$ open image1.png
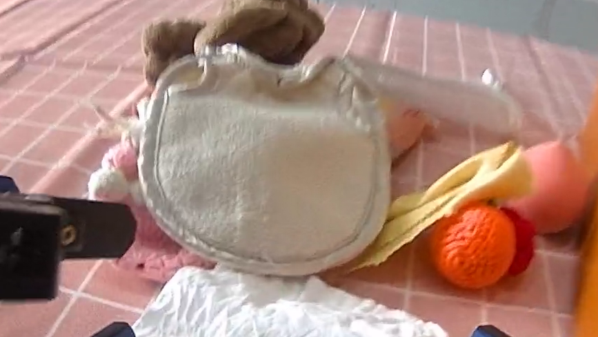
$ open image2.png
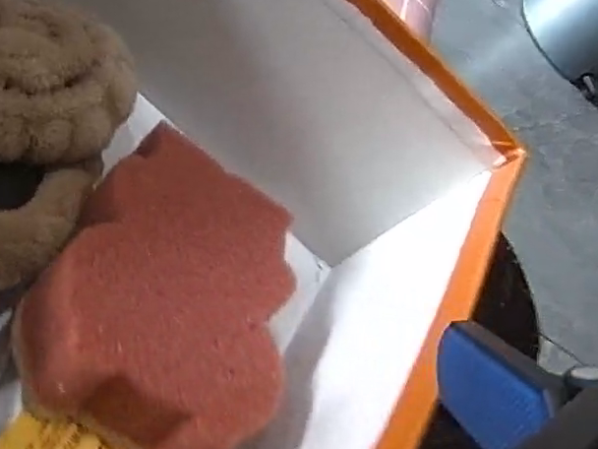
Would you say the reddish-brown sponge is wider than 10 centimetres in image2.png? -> No
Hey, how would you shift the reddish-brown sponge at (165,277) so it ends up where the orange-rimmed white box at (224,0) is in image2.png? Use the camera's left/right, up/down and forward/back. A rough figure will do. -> Right 2 centimetres, up 9 centimetres, forward 4 centimetres
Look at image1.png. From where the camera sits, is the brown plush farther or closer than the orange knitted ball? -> Farther
